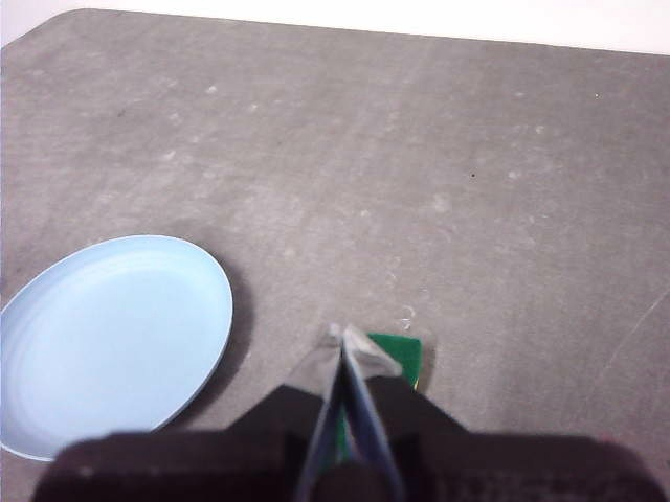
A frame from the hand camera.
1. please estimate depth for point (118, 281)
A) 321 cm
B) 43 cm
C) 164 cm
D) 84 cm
B
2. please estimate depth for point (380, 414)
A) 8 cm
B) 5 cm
A
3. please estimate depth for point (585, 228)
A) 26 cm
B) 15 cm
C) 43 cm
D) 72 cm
C
